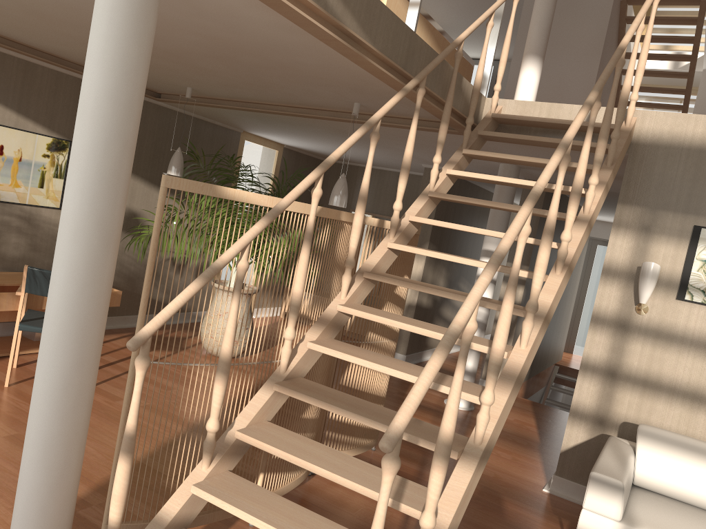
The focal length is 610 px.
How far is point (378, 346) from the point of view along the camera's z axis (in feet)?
13.0

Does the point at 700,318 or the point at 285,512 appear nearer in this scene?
the point at 285,512

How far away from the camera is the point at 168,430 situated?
4.05m

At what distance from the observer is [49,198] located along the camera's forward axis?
548 cm

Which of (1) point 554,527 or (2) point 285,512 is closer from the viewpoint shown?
(2) point 285,512

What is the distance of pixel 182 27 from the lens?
344cm

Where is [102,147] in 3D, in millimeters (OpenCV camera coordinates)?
(-827, -388, 2018)

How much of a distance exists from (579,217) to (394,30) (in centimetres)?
141

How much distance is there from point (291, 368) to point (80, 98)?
141cm

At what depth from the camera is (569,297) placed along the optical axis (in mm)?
9358

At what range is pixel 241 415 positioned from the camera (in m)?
2.60

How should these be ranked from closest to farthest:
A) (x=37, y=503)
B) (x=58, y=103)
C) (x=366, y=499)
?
(x=37, y=503)
(x=366, y=499)
(x=58, y=103)

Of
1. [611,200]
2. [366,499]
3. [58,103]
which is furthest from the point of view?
[611,200]

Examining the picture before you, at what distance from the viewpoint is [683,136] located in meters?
3.97

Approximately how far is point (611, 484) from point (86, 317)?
2.61m

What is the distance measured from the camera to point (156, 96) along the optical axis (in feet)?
20.3

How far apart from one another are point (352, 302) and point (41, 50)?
147 inches

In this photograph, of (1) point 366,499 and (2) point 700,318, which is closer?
(1) point 366,499

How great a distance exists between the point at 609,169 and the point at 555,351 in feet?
20.2

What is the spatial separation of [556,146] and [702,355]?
5.34 ft

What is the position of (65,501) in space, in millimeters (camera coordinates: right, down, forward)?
(-1014, 839, 2159)

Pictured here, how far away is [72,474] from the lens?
2.16 meters

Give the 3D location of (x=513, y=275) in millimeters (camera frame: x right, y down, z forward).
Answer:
(595, 40, 2261)
